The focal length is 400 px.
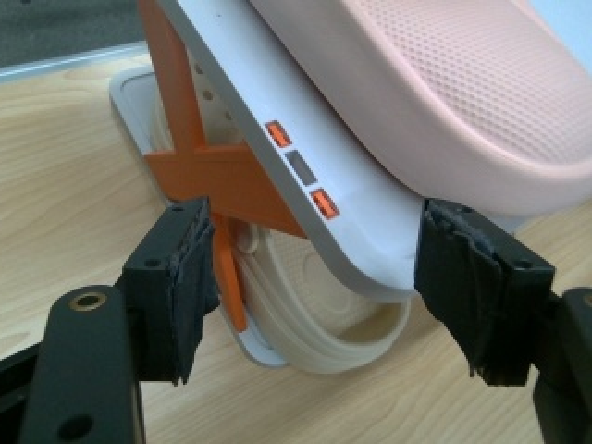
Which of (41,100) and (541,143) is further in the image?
(41,100)

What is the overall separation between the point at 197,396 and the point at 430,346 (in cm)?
16.7

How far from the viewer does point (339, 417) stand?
0.255m

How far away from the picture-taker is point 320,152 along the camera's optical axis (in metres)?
0.127

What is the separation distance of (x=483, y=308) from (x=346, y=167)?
6.2 cm

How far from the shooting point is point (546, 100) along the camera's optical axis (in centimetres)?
13.1

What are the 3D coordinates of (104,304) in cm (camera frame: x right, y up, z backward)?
(-3.3, -1.4, -6.7)

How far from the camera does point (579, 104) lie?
0.140 meters

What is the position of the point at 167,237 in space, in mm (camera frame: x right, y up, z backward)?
(-27, -3, -82)

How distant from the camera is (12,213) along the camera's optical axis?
256mm

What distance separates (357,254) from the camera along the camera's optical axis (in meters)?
0.113

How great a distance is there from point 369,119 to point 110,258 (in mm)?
206

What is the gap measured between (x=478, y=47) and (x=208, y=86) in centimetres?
9.9

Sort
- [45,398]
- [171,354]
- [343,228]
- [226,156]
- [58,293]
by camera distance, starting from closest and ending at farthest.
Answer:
[45,398] → [171,354] → [343,228] → [226,156] → [58,293]

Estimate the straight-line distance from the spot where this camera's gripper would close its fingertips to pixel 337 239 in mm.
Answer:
8

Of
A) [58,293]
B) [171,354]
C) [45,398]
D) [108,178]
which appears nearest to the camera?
[45,398]

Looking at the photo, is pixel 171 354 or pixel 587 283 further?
pixel 587 283

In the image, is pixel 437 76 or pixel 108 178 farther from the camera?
pixel 108 178

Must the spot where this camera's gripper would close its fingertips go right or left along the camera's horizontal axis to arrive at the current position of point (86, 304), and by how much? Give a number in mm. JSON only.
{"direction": "left", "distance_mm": 41}

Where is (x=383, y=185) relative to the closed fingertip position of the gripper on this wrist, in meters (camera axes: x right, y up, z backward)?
(0.024, 0.013, -0.017)

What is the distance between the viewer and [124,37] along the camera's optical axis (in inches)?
47.08

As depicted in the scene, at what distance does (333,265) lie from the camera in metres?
0.117

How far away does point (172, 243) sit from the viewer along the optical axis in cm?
7.9

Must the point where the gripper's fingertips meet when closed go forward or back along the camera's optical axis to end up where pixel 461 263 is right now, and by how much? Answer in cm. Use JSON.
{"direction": "back", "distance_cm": 2.6}

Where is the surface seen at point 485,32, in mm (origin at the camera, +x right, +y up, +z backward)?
(64, 64, -139)

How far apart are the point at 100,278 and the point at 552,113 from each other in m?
0.251

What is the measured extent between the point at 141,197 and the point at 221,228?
106 millimetres
